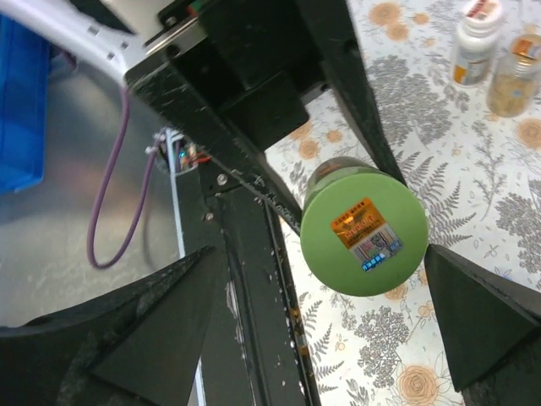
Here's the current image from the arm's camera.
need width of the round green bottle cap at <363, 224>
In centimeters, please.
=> 4.9 cm
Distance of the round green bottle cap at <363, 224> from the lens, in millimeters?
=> 139 mm
